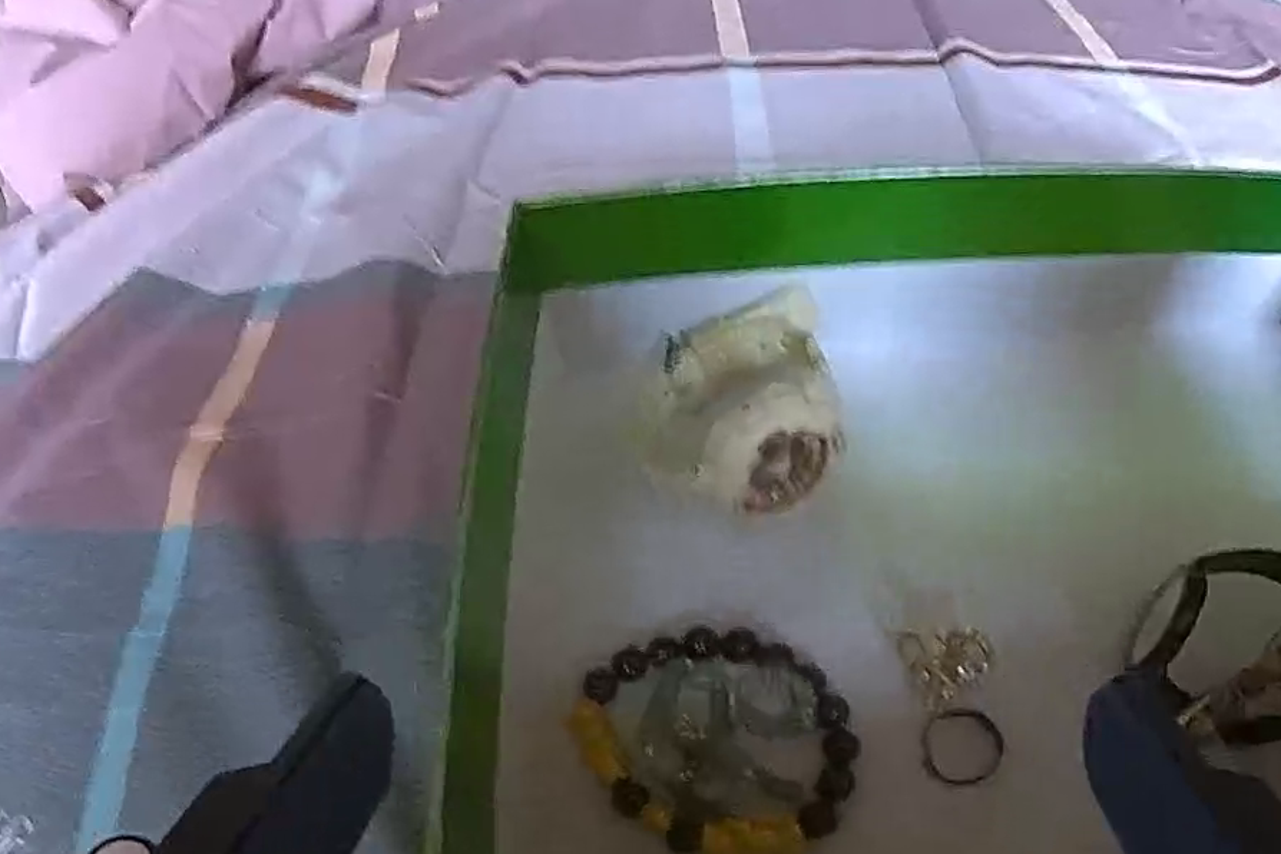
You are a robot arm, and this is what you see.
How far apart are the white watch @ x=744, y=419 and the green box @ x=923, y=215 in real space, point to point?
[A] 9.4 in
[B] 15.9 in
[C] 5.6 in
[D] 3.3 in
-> D
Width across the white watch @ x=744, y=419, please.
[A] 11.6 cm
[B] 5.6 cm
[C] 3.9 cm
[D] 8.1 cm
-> B
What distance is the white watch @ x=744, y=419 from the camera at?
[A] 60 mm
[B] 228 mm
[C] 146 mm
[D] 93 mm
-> B
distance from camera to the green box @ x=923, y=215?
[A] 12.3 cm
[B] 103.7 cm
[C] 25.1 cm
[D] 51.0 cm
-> C
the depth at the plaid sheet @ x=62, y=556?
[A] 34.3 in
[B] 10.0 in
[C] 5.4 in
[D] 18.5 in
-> B
